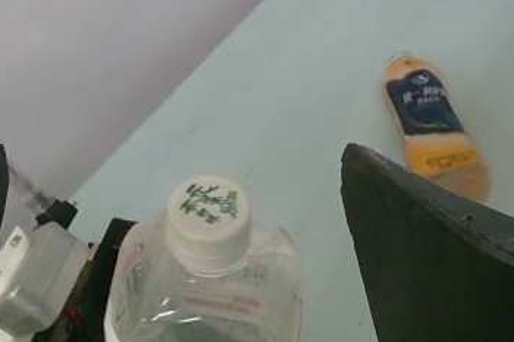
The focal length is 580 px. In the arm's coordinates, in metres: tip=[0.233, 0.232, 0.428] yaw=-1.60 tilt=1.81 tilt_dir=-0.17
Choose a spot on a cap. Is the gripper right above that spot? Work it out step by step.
Cap: at (207, 223)
Going straight down, the gripper lands: below the picture
Error right in the picture ~ -0.015 m
Error up in the picture ~ 0.025 m
Picture right, in the arm's axes = (cos(yaw), sin(yaw)) = (cos(-1.60), sin(-1.60)) = (-0.029, -1.000)
Picture up, in the arm's axes = (-sin(yaw), cos(yaw)) = (1.000, -0.029)
Move = error right * picture right + error up * picture up = -0.015 * (-0.029, -1.000) + 0.025 * (1.000, -0.029) = (0.025, 0.014) m
New position = tip + move = (0.233, 0.232) + (0.025, 0.014) = (0.258, 0.246) m
Distance to move = sqrt(0.025**2 + 0.014**2) = 0.029 m
Lined up (within 0.02 m)? 0.029 >= 0.02, so no
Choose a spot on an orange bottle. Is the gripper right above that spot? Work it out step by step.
Orange bottle: at (442, 156)
Going straight down, the gripper lands: below the picture
Error right in the picture ~ 0.093 m
Error up in the picture ~ 0.285 m
Picture right, in the arm's axes = (cos(yaw), sin(yaw)) = (cos(-1.60), sin(-1.60)) = (-0.029, -1.000)
Picture up, in the arm's axes = (-sin(yaw), cos(yaw)) = (1.000, -0.029)
Move = error right * picture right + error up * picture up = 0.093 * (-0.029, -1.000) + 0.285 * (1.000, -0.029) = (0.282, -0.101) m
New position = tip + move = (0.233, 0.232) + (0.282, -0.101) = (0.515, 0.131) m
Distance to move = sqrt(0.282**2 + (-0.101)**2) = 0.300 m
Lined up (within 0.02 m)? 0.300 >= 0.02, so no
